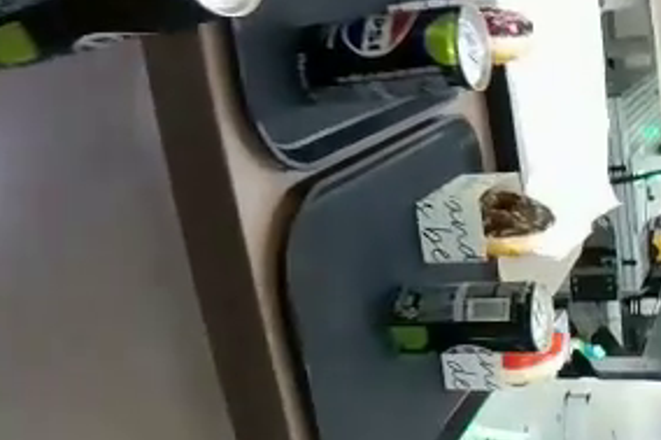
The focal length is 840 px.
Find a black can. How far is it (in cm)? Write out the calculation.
Location: (403, 52)
Edges: (298, 64), (488, 43)
Span in pixels = √((488 - 298)² + (64 - 43)²) = 191 px
Real span ≈ 11.9 cm
Distance = focal length · real span / span in pixels = 840 · 11.9 / 191 = 52.3 cm
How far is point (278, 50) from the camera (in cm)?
48.8
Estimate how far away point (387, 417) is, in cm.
60.0
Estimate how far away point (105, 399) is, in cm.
35.1
